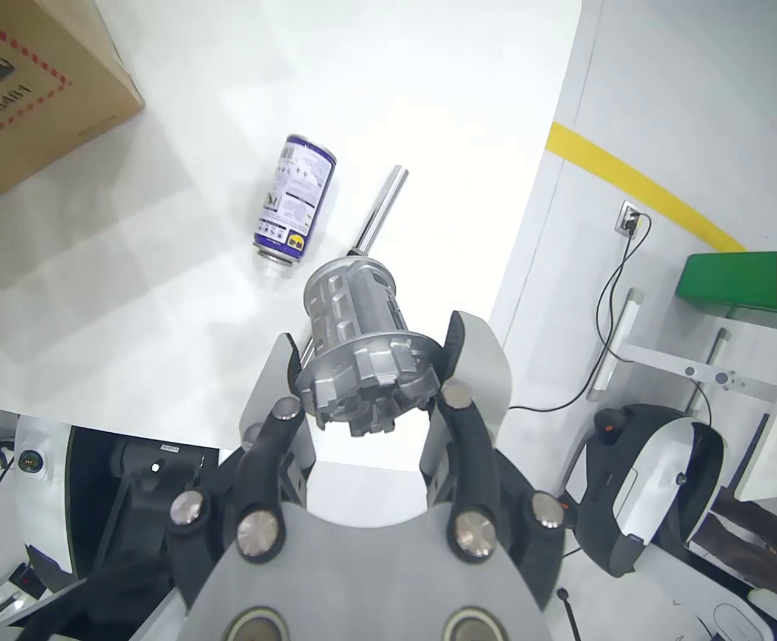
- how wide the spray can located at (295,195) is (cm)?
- 4.4 centimetres
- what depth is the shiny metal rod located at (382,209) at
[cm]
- 29.2 centimetres
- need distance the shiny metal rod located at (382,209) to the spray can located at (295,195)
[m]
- 0.089 metres
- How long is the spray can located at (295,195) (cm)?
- 10.1 centimetres
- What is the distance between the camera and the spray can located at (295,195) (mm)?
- 241 millimetres
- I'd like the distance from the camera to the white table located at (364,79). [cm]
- 27.2 centimetres
